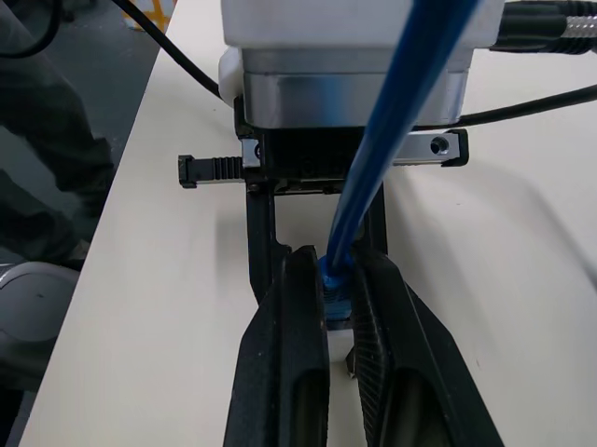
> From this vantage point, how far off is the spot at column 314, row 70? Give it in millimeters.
~73 millimeters
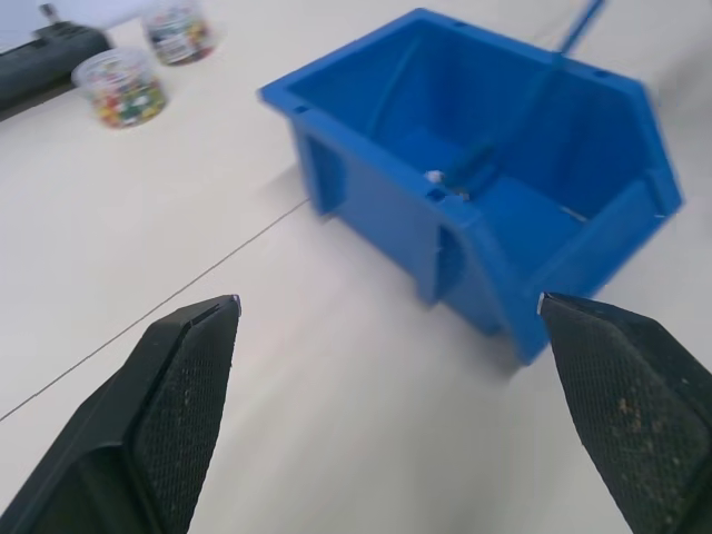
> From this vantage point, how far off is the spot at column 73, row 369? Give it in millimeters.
~230 millimeters
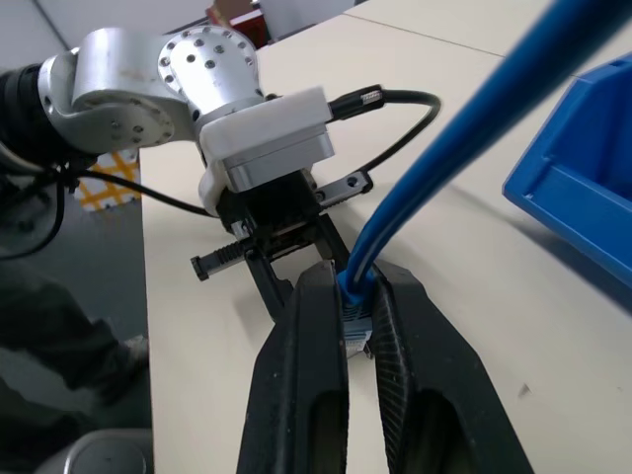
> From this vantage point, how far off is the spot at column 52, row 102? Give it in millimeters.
~220 millimeters
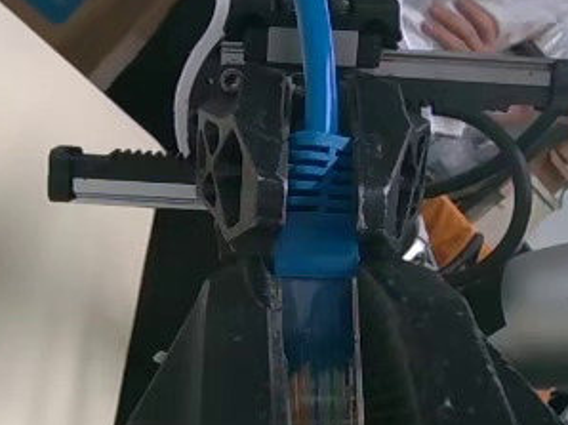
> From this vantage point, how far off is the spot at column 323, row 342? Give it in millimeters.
~93 millimeters
